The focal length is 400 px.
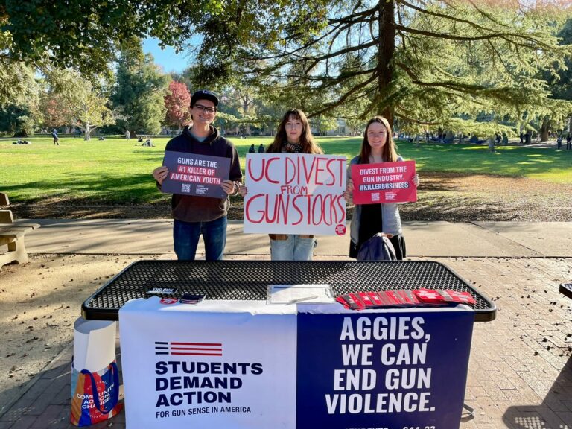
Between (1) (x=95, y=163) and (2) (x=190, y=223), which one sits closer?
(2) (x=190, y=223)

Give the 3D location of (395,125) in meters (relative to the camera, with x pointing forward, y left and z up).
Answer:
(13.98, -3.80, 3.08)

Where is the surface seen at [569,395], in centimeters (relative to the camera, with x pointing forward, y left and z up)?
(296, -207, -133)

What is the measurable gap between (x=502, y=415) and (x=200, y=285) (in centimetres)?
220

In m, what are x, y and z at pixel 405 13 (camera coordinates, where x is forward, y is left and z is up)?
(11.39, -3.37, 5.66)

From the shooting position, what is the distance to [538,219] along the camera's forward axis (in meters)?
8.92

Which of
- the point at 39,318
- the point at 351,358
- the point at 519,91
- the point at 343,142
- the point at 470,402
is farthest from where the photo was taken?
the point at 343,142

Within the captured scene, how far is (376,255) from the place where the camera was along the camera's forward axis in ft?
10.7

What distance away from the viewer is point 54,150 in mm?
34719

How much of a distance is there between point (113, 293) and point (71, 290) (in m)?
2.89

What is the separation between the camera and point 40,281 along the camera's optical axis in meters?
5.12

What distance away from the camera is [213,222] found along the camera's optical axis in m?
3.55

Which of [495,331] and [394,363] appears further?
[495,331]

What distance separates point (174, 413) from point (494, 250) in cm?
589

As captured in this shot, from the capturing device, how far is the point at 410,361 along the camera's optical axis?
2.19 meters

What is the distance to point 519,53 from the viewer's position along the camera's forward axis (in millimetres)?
10375

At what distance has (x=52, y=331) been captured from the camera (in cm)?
384

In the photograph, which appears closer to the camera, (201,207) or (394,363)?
(394,363)

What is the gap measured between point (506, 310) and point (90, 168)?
778 inches

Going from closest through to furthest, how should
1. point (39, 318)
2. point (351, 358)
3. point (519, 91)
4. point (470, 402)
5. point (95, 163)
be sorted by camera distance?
1. point (351, 358)
2. point (470, 402)
3. point (39, 318)
4. point (519, 91)
5. point (95, 163)

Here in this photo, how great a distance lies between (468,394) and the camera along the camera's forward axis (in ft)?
9.70

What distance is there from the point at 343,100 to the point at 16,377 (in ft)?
34.2

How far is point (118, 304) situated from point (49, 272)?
3.89 meters
